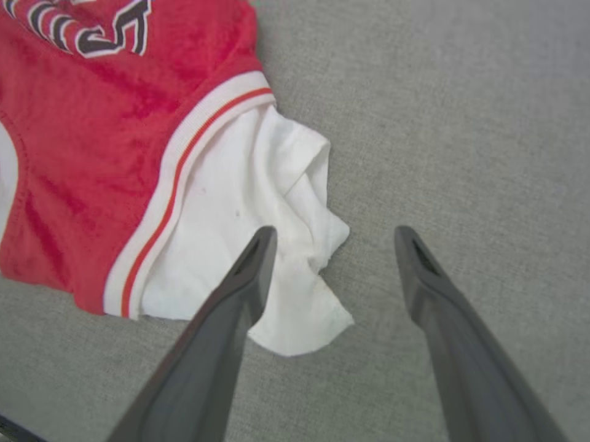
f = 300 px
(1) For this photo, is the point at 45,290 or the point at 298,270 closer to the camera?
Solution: point at 298,270
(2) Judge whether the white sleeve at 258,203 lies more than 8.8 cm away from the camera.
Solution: Yes.
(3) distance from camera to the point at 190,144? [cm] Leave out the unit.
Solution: 16
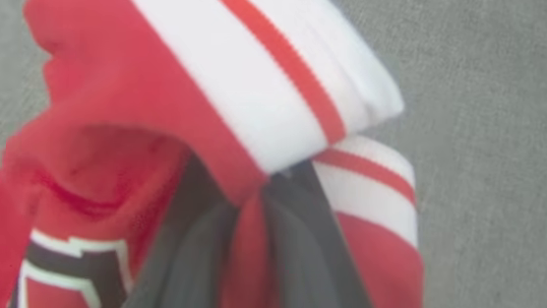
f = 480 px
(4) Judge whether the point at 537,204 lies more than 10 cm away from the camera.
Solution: Yes.
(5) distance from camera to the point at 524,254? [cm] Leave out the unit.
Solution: 23
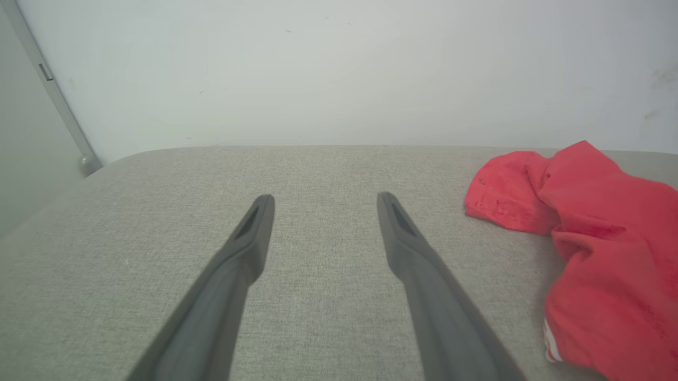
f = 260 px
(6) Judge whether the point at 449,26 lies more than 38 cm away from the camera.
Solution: Yes.
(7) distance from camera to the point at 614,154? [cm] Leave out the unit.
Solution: 42
